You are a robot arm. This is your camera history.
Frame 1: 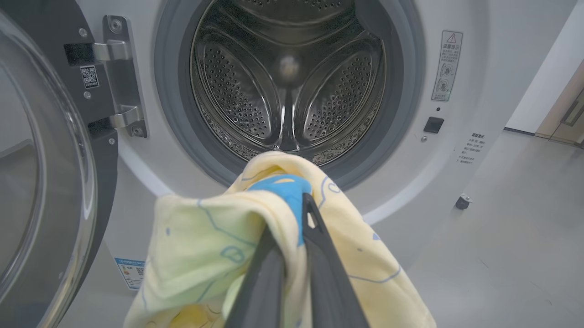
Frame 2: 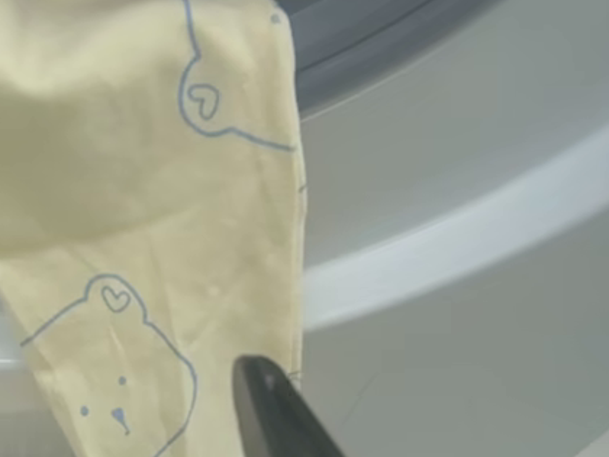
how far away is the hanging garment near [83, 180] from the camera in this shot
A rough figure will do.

18 centimeters

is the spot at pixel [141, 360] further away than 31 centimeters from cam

nope

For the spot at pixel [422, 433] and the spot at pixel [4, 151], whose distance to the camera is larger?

the spot at pixel [422, 433]

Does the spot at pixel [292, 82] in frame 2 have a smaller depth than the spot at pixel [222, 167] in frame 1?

yep

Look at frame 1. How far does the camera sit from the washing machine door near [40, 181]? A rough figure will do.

16 centimeters

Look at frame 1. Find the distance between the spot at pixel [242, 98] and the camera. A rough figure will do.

52 centimeters

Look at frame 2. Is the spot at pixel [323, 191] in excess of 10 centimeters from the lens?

yep

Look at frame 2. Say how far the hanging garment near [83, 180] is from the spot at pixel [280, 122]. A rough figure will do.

5 centimeters

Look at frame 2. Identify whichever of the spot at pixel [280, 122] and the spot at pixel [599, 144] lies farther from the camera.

the spot at pixel [599, 144]

